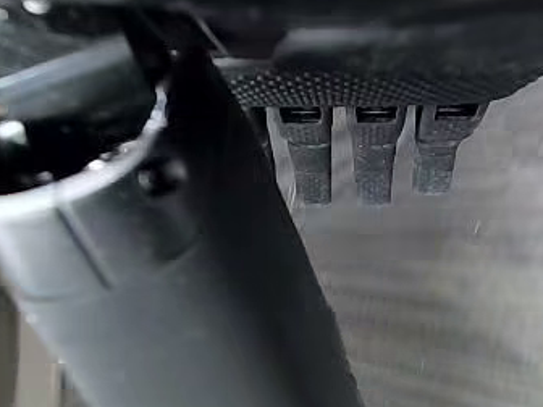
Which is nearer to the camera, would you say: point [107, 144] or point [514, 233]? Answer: point [107, 144]
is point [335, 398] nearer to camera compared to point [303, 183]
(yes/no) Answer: Yes.
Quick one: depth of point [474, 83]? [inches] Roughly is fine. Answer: 3
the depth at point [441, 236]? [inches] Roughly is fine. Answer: 29
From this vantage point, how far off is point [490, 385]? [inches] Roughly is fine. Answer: 25
